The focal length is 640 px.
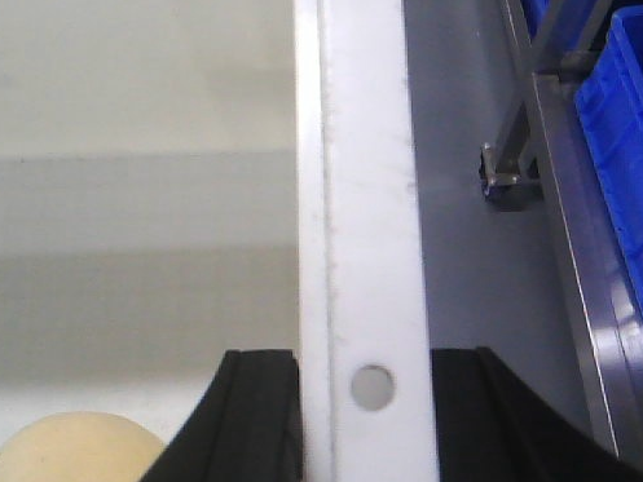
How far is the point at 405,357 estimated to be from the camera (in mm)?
89

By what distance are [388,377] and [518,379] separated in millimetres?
21

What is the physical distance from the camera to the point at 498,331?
1.25m

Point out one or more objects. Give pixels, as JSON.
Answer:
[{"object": "yellow-orange plush fruit", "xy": [65, 478]}]

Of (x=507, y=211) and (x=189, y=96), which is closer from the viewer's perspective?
(x=189, y=96)

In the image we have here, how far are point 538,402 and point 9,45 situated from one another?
0.883ft

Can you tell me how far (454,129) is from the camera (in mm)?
1386

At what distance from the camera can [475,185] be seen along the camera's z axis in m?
1.32

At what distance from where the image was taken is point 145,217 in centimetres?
32.7

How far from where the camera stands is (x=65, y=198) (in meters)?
0.34

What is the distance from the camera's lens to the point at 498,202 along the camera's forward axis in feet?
4.27

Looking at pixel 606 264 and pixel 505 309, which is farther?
pixel 505 309

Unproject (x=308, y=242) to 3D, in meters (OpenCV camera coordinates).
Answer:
(-0.002, 0.000, 0.097)

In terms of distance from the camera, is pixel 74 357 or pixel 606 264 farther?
pixel 606 264

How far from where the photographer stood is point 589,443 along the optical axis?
3.07 inches

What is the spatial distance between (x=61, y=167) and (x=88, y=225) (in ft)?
0.12

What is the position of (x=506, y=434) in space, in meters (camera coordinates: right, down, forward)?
(0.024, 0.025, 0.084)

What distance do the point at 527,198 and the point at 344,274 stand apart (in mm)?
1283
